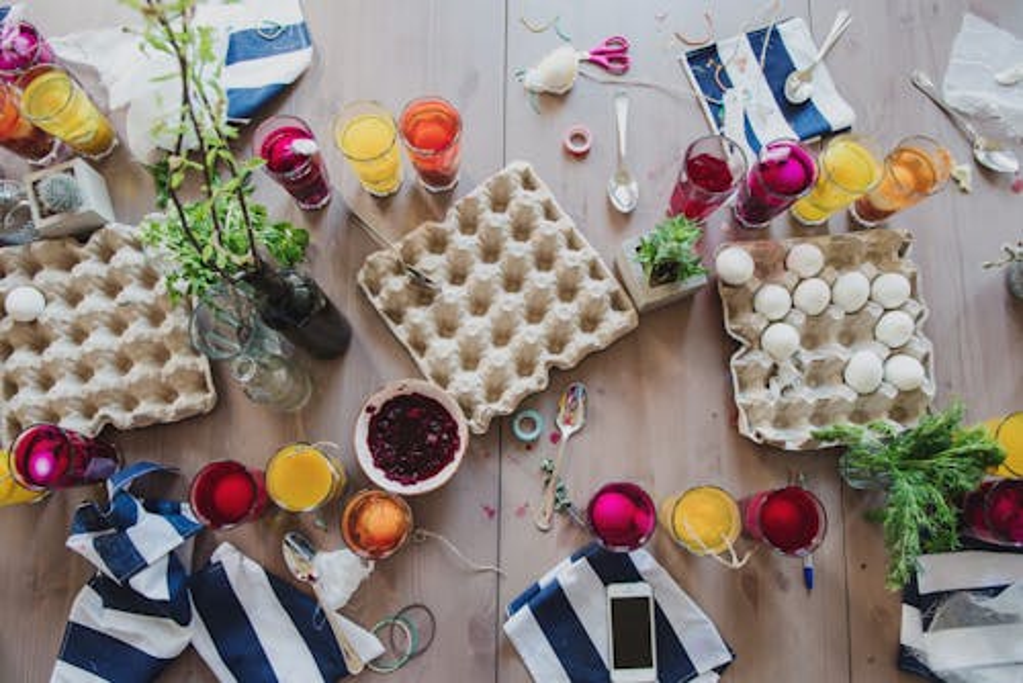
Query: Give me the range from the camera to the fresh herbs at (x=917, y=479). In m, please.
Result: 1.24
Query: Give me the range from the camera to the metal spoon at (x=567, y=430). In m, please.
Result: 1.41
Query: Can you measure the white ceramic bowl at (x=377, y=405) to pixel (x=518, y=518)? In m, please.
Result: 0.25
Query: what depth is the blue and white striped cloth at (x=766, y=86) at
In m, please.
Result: 1.51
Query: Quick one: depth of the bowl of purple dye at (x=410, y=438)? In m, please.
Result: 1.38
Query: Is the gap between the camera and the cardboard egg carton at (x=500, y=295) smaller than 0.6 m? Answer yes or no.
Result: no
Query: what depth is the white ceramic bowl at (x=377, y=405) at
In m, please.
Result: 1.37
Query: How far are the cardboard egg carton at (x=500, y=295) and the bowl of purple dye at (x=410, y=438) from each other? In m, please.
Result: 0.24
